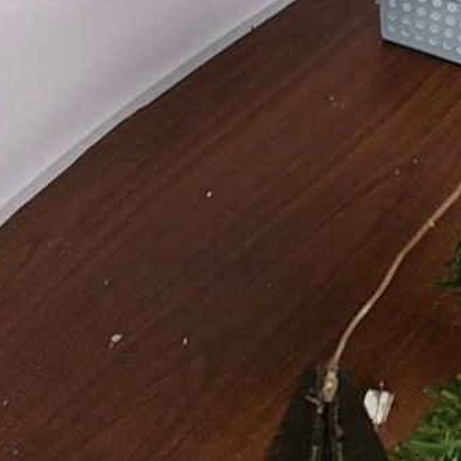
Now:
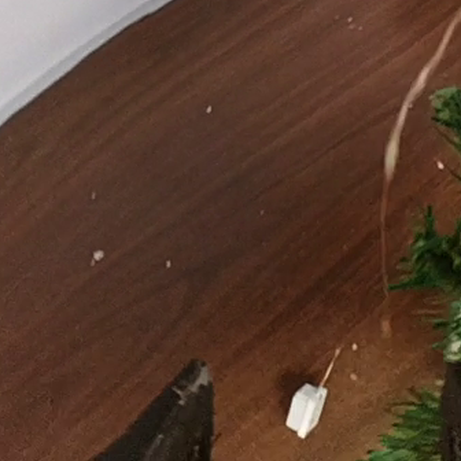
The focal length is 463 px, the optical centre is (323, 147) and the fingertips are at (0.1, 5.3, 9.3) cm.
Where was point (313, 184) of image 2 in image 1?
[315, 255]
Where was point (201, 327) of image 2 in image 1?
[222, 396]
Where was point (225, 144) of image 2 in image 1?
[229, 224]
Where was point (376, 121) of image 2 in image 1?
[366, 190]
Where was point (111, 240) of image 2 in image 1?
[128, 323]
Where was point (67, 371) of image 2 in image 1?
[95, 450]
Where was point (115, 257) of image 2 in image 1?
[133, 339]
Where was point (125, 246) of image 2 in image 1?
[142, 327]
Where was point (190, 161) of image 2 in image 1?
[196, 243]
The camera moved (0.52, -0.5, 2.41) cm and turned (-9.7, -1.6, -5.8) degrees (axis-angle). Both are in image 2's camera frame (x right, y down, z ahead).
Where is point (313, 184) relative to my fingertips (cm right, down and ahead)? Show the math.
Same point in image 1: (315, 255)
Lens distortion: too large to triangulate
Depth ≈ 31.9 cm
Right of the camera = (x − centre x) × depth / focal length = (313 − 323) × 31.9 / 463 = -0.7 cm
Down from the camera = (y − centre y) × depth / focal length = (184 − 147) × 31.9 / 463 = 2.5 cm
Offset = (right, down, depth) − fingertips = (-0.7, 2.5, 31.9) − (0.1, 5.3, 9.3) = (-0.8, -2.8, 22.6) cm
Would the fingertips close on that exact spot? no
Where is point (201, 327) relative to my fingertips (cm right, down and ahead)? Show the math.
Same point in image 1: (222, 396)
Lens distortion: too large to triangulate
Depth ≈ 27.2 cm
Right of the camera ≈ -7.8 cm
Down from the camera ≈ 11.4 cm
Offset = (right, down, depth) − fingertips = (-7.8, 11.4, 27.2) − (0.1, 5.3, 9.3) = (-7.9, 6.1, 17.9) cm
Would the fingertips close on that exact spot? no
